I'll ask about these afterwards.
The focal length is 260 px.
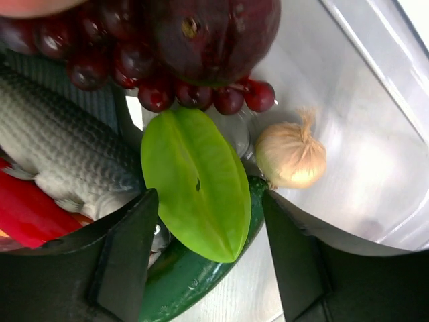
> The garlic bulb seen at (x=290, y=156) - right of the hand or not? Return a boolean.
True
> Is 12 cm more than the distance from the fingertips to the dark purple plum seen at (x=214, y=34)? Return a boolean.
True
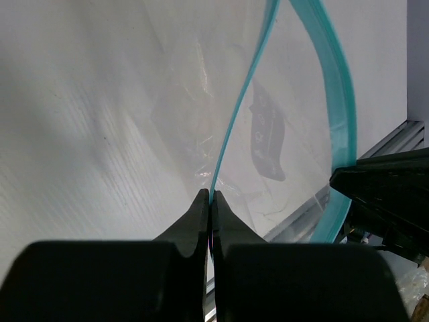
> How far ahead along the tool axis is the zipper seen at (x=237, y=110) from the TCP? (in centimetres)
Roughly 15.9 cm.
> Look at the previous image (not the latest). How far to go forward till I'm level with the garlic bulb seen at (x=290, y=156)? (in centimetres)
Roughly 2.4 cm.
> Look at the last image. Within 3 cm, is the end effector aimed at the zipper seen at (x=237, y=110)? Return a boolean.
False
